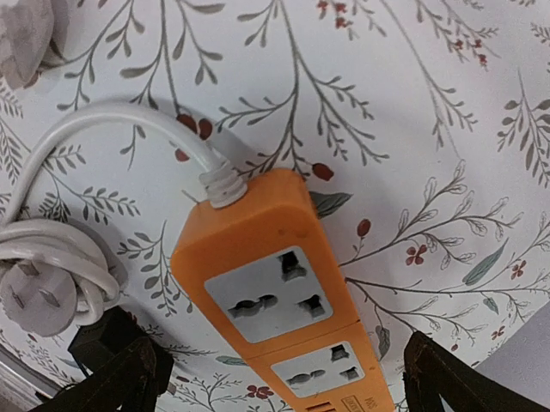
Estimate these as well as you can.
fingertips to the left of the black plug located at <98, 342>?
No
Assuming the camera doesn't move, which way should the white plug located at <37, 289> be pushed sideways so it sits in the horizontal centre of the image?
right
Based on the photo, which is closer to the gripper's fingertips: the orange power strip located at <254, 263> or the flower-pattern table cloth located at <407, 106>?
orange power strip
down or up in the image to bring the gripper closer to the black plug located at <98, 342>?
down
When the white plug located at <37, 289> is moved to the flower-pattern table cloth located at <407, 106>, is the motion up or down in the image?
up
